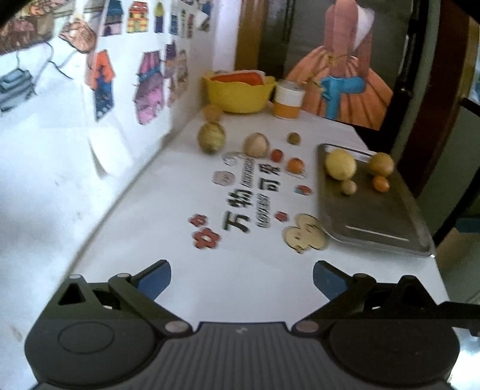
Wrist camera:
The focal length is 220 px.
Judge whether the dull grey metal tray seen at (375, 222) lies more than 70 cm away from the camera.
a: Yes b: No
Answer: b: No
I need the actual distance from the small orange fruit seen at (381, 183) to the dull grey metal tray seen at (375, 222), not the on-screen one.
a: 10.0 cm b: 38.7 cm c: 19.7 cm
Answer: a: 10.0 cm
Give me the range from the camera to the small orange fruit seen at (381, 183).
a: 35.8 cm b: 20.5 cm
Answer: a: 35.8 cm
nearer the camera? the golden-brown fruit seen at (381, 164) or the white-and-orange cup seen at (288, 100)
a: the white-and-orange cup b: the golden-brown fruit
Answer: b: the golden-brown fruit
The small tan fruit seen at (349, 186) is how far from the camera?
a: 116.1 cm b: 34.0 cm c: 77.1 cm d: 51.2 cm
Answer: b: 34.0 cm
